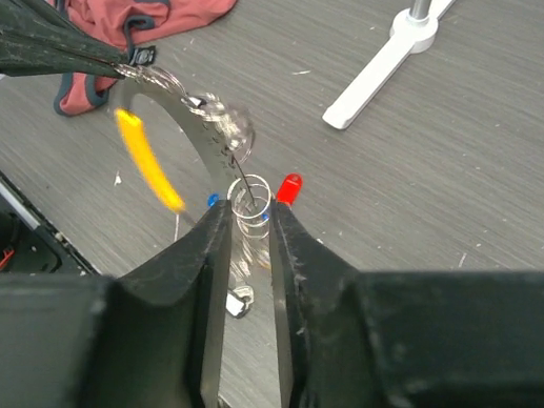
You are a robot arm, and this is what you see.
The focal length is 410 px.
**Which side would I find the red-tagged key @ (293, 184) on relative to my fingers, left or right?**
I'd say right.

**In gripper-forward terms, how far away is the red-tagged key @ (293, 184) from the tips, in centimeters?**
Around 21.8 cm forward.

